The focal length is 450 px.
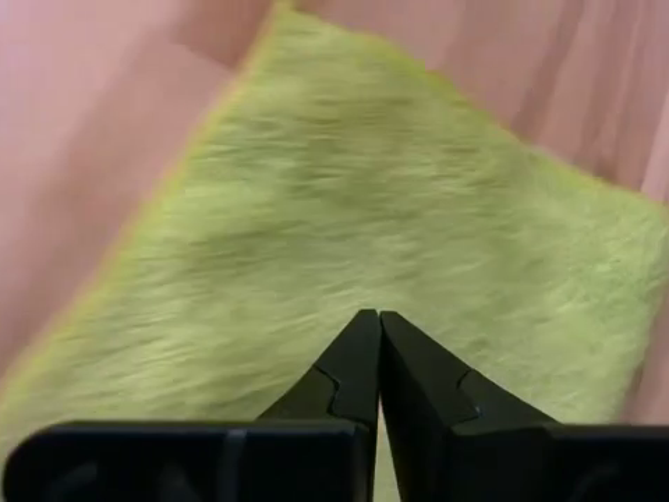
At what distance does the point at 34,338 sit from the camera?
11.7cm

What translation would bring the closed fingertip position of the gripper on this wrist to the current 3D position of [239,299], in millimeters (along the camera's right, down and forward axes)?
(-40, -6, 20)

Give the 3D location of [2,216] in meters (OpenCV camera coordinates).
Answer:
(-0.089, -0.009, 0.122)

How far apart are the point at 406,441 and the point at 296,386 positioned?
2.4cm

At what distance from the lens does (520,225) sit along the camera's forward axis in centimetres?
15.0

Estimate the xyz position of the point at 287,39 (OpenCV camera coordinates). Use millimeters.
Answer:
(-15, -69, 148)

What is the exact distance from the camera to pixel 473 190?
150 mm

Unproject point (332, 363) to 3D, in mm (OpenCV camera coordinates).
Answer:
(0, 19, 76)

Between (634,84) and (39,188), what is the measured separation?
0.688 ft

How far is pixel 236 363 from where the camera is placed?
125 mm

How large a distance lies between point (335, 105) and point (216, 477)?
0.13 m

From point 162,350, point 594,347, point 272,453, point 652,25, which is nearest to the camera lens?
point 272,453

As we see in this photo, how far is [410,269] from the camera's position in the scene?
14.0 cm

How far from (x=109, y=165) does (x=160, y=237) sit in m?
0.03

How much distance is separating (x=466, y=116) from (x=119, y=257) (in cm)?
11.9

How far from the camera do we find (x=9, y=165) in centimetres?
12.5

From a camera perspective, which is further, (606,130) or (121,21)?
(606,130)

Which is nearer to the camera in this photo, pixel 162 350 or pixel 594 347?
pixel 162 350

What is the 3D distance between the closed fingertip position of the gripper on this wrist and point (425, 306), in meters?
0.03

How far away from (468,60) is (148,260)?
127 millimetres

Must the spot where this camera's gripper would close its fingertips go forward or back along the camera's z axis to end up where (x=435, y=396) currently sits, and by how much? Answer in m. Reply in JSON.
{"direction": "back", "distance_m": 0.044}

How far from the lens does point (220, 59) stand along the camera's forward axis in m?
0.14

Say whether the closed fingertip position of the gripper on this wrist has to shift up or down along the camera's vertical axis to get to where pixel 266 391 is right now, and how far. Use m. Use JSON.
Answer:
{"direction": "down", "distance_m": 0.019}

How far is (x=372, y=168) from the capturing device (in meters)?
0.14

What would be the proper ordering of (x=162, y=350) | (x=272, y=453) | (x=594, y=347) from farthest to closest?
(x=594, y=347) > (x=162, y=350) > (x=272, y=453)

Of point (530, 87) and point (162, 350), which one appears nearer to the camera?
point (162, 350)

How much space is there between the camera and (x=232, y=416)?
0.12 metres
